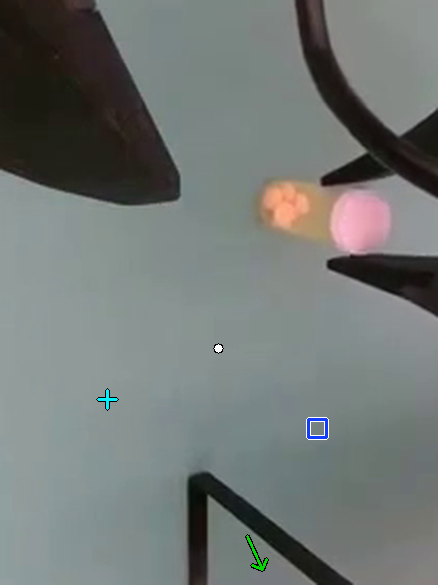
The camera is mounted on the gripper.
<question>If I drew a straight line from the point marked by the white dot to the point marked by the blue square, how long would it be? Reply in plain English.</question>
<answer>Going straight from the point marked by the white dot to the point marked by the blue square covers 82 mm.</answer>
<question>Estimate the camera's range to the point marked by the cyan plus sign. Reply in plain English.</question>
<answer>The distance from the camera to the point marked by the cyan plus sign comes out to 289 mm.</answer>
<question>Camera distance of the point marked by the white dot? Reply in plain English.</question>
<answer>Looking through the camera, the point marked by the white dot is about 313 mm away.</answer>
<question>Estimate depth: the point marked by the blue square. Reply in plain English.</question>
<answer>The estimated depth of the point marked by the blue square from the camera is 354 mm.</answer>
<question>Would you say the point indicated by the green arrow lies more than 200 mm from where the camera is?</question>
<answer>yes</answer>
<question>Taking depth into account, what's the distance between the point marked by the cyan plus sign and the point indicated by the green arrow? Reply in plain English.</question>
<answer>The distance of the point marked by the cyan plus sign from the point indicated by the green arrow is about 146 mm.</answer>
